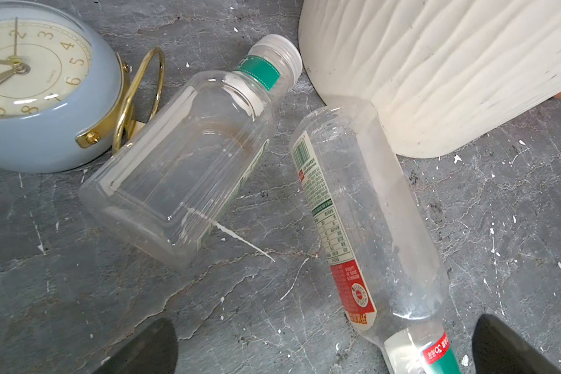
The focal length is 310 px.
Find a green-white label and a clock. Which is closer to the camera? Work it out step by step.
Green-white label: pixel (252, 66), depth ≈ 20.9 cm
Clock: pixel (19, 82), depth ≈ 15.8 cm
Compare the depths: 15.8 < 20.9
Answer: clock
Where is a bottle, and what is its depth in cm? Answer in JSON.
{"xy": [158, 194], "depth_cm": 15.1}
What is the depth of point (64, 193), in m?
0.185
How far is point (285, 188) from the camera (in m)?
0.235
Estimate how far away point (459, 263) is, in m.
0.266
